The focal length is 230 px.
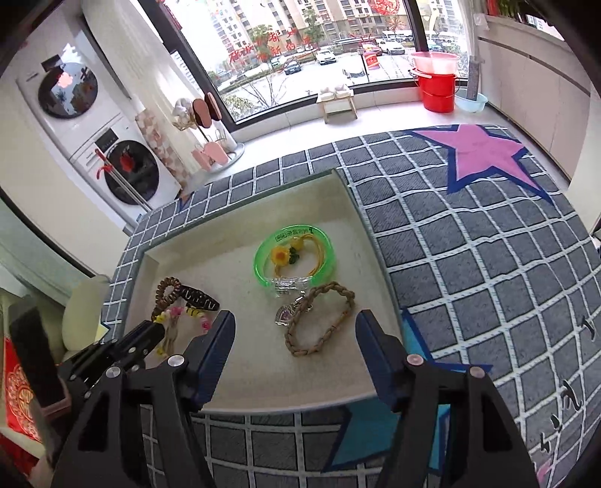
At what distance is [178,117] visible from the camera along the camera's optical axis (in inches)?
52.18

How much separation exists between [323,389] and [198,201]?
344mm

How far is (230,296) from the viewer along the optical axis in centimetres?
22.2

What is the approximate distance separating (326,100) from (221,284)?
1.641 m

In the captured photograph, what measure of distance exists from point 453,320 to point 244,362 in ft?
0.563

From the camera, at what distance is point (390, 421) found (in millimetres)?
118

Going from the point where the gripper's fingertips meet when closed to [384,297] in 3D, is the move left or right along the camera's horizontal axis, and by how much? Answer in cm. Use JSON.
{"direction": "right", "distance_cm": 6.6}

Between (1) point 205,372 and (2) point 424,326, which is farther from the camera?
(2) point 424,326

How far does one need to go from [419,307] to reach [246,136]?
2.027 m

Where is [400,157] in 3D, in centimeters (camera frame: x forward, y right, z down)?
(25.4, 13.5, -12.6)

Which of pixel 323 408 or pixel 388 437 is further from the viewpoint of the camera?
pixel 323 408

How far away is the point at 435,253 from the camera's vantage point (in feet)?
0.569

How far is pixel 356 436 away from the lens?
12.0cm

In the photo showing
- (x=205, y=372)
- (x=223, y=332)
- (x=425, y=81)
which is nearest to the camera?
(x=205, y=372)

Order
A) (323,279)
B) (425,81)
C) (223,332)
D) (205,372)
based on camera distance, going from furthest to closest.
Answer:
(425,81), (323,279), (223,332), (205,372)

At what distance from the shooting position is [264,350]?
0.179 m

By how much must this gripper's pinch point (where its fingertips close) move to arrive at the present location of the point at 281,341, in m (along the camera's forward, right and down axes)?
(0.050, -0.012, 0.033)

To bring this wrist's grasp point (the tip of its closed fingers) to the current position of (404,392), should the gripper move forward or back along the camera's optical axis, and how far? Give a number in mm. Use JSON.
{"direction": "back", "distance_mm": 68}

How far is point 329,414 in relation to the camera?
136 mm

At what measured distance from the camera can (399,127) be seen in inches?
48.23

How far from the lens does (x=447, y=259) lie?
16.6 centimetres

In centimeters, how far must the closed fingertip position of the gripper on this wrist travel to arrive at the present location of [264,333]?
7.1

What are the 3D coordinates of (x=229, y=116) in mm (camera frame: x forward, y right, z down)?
(1668, -555, -1196)

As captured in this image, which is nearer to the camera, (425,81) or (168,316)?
(168,316)

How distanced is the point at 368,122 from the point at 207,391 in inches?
67.41

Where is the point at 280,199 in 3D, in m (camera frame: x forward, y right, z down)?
(0.246, -0.015, -0.061)

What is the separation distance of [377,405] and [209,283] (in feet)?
0.670
